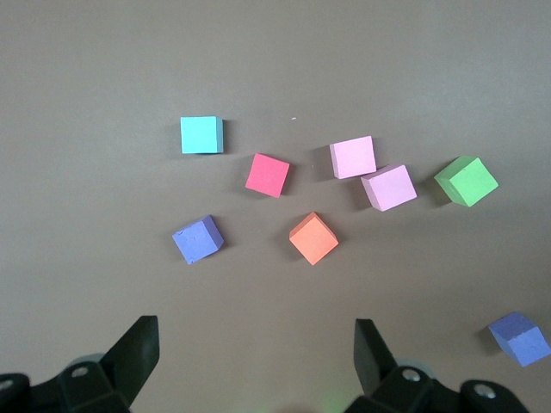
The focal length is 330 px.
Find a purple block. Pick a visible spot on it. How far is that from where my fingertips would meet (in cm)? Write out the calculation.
Where the fingertips would meet: pixel (257, 336), depth ≈ 16.4 cm
Purple block: pixel (198, 240), depth ≈ 58.0 cm
Forward = object depth − fingertip depth = 58.0 − 16.4 = 41.6 cm
Right of the fingertips ≈ -12.8 cm
Down from the fingertips ≈ -1.0 cm
Straight-line distance = √(forward² + right² + down²) = √(41.6² + (-12.8)² + (-1.0)²) = 43.5 cm
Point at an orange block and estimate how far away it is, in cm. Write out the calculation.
Location: (312, 238)
Opposite edges: (300, 223), (327, 254)
Apparent size = √((327 − 300)² + (254 − 223)²) = 41 px
Real size ≈ 7.0 cm
Depth = focal length × real size ÷ apparent size = 330 × 7.0 ÷ 41 = 56.3 cm
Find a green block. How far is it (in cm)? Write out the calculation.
Location: (466, 180)
Opposite edges: (452, 162), (480, 199)
Apparent size = √((480 − 452)² + (199 − 162)²) = 46 px
Real size ≈ 8.0 cm
Depth = focal length × real size ÷ apparent size = 330 × 8.0 ÷ 46 = 57.4 cm
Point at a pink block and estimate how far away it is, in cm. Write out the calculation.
Location: (389, 187)
Opposite edges: (368, 195), (409, 178)
Apparent size = √((409 − 368)² + (195 − 178)²) = 44 px
Real size ≈ 7.2 cm
Depth = focal length × real size ÷ apparent size = 330 × 7.2 ÷ 44 = 54.0 cm
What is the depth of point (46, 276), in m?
0.66
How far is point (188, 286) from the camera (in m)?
0.66
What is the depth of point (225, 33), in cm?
57.5
